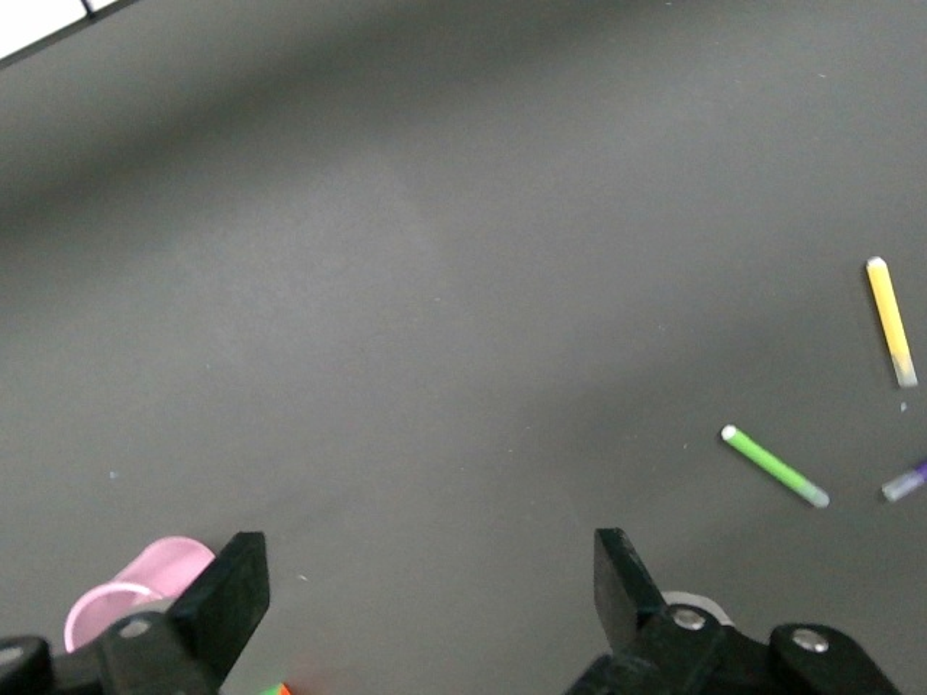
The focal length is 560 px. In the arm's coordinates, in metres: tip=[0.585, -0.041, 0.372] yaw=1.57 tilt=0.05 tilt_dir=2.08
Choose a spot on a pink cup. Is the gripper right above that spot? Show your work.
Pink cup: pixel (133, 591)
Spot straight below the gripper: (440, 394)
Offset right in the picture ≈ -0.267 m
Offset up in the picture ≈ -0.155 m
Picture right, in the arm's axes = (cos(yaw), sin(yaw)) = (cos(1.57), sin(1.57)) = (0.001, 1.000)
Picture up, in the arm's axes = (-sin(yaw), cos(yaw)) = (-1.000, 0.001)
Move = offset right · picture right + offset up · picture up = -0.267 · (0.001, 1.000) + (-0.155) · (-1.000, 0.001) = (0.155, -0.267) m
Goal = tip + move = (0.585, -0.041) + (0.155, -0.267) = (0.740, -0.308) m
Distance to move = √(0.155² + (-0.267)²) = 0.309 m
Lined up (within 0.02 m)? 0.309 ≥ 0.02, so no
